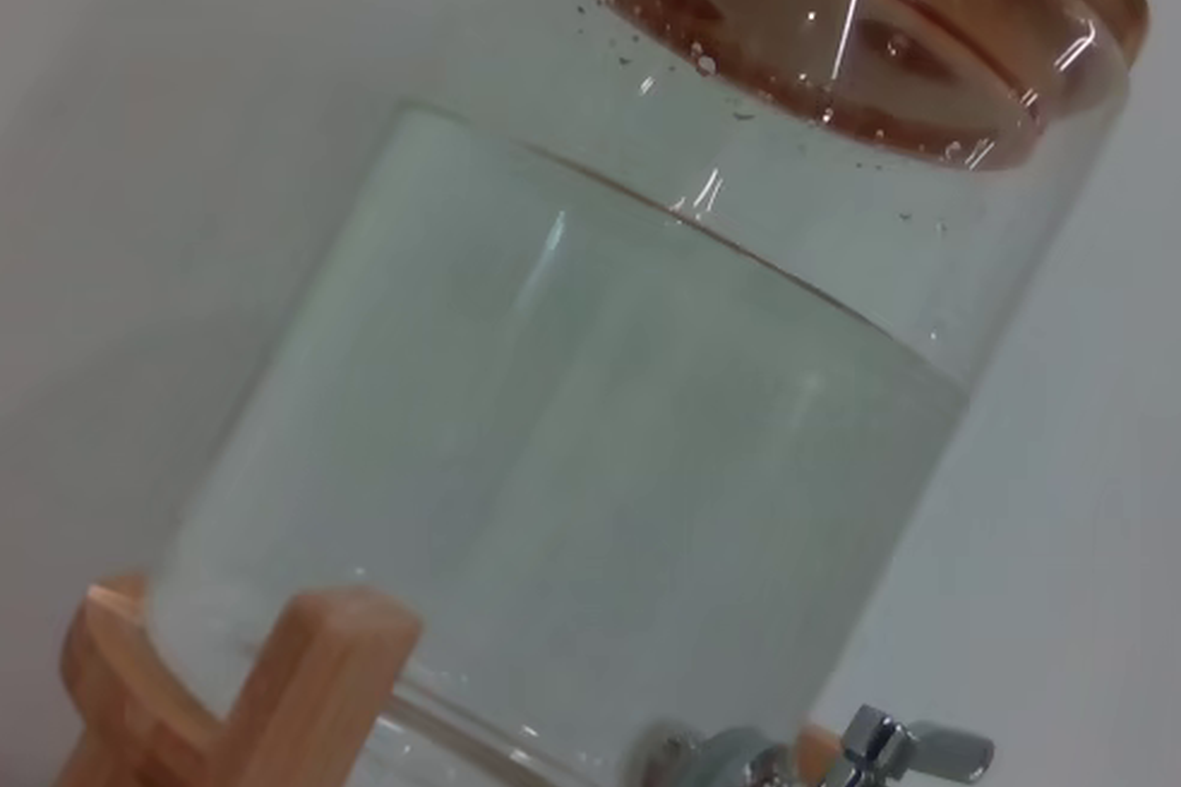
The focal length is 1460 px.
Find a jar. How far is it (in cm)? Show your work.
Position in the image: (747, 135)
Edges: (376, 174), (938, 449)
Size in pixels = √((938 - 376)² + (449 - 174)²) = 626 px
Actual size ≈ 12.9 cm
Distance = focal length · actual size / size in pixels = 1460 · 12.9 / 626 = 30.1 cm
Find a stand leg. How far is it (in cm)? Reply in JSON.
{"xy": [337, 649], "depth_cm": 23.2}
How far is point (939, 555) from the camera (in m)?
0.598
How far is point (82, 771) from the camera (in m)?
0.377
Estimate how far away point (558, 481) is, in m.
0.279
